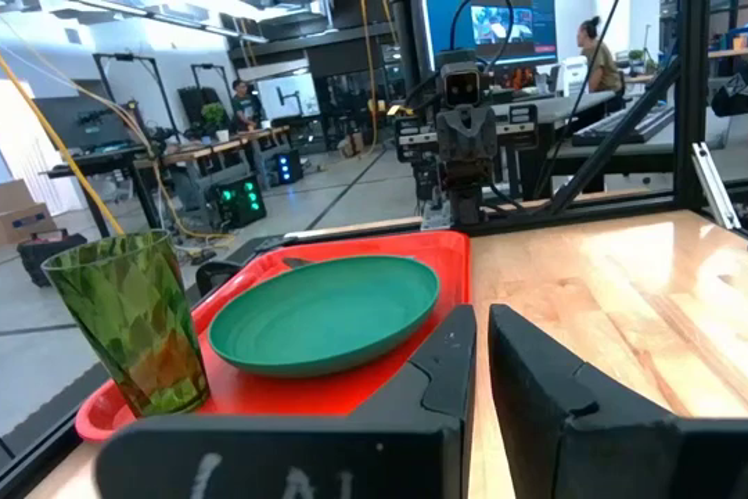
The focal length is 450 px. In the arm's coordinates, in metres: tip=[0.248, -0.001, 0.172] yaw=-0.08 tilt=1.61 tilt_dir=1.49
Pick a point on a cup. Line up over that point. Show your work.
Cup: pixel (115, 276)
Spot straight below the gripper: below the image
Gap right in the image ≈ -0.264 m
Gap up in the image ≈ 0.218 m
Image right, in the arm's axes = (cos(yaw), sin(yaw)) = (cos(-0.08), sin(-0.08)) = (0.997, -0.080)
Image up, in the arm's axes = (-sin(yaw), cos(yaw)) = (0.080, 0.997)
Move = gap right · image right + gap up · image up = -0.264 · (0.997, -0.080) + 0.218 · (0.080, 0.997) = (-0.246, 0.238) m
Target = tip + move = (0.248, -0.001) + (-0.246, 0.238) = (0.002, 0.237) m
Distance to move = √((-0.246)² + 0.238²) = 0.342 m
Already lined up (within 0.02 m)? 0.342 ≥ 0.02, so no
